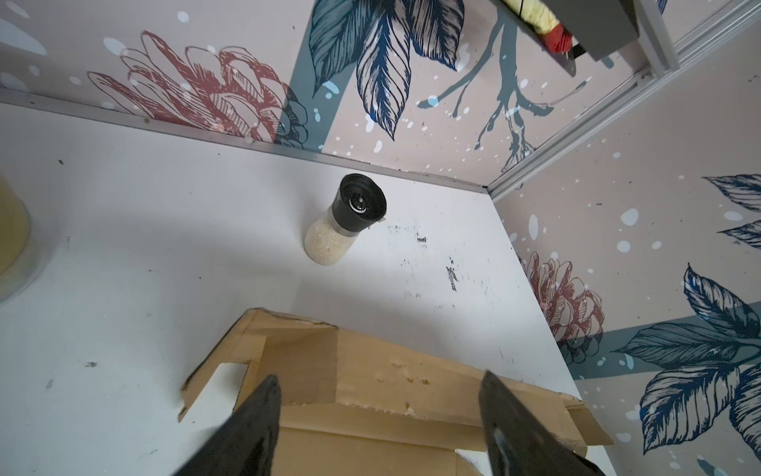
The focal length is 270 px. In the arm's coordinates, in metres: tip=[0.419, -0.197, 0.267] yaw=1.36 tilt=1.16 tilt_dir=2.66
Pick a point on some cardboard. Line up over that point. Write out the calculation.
Cardboard: pixel (371, 395)
Going straight down, the gripper lands at: (292, 407)
Offset right in the picture ≈ 0.044 m
Offset up in the picture ≈ 0.006 m
Picture right, in the arm's axes = (cos(yaw), sin(yaw)) = (cos(1.36), sin(1.36)) = (0.209, 0.978)
Picture up, in the arm's axes = (-sin(yaw), cos(yaw)) = (-0.978, 0.209)
Move = offset right × picture right + offset up × picture up = 0.044 × (0.209, 0.978) + 0.006 × (-0.978, 0.209) = (0.003, 0.044) m
Target = tip + move = (0.419, -0.197) + (0.003, 0.044) = (0.422, -0.153) m
Distance to move = √(0.003² + 0.044²) = 0.044 m
Lined up before the move (within 0.02 m)? 0.044 ≥ 0.02, so no
